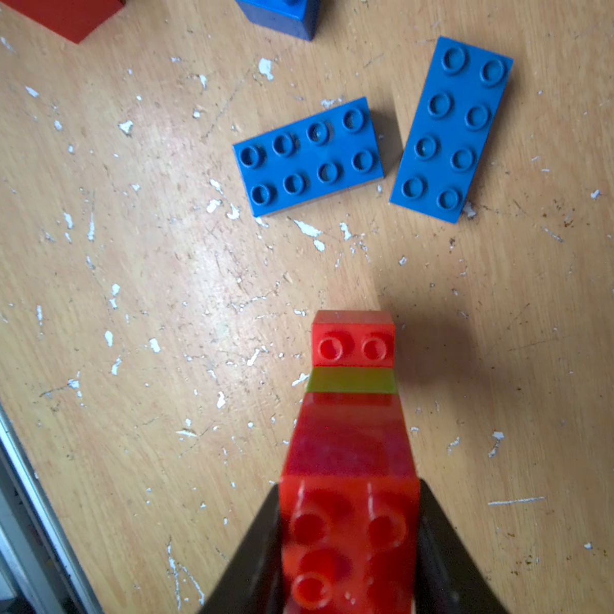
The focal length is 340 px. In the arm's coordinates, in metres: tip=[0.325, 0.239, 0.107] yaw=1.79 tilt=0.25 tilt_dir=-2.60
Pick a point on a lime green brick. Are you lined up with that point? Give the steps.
Lime green brick: at (351, 382)
Spot straight below the gripper: (340, 500)
Error right in the image ≈ 0.000 m
Error up in the image ≈ 0.020 m
Image right, in the arm's axes = (cos(yaw), sin(yaw)) = (cos(1.79), sin(1.79)) = (-0.217, 0.976)
Image up, in the arm's axes = (-sin(yaw), cos(yaw)) = (-0.976, -0.217)
Move = error right · image right + error up · image up = 0.000 · (-0.217, 0.976) + 0.020 · (-0.976, -0.217) = (-0.020, -0.004) m
Goal = tip + move = (0.325, 0.239) + (-0.020, -0.004) = (0.305, 0.235) m
Distance to move = √((-0.020)² + (-0.004)²) = 0.02040 m
Lined up (within 0.02 m)? 0.02040 ≥ 0.02, so no
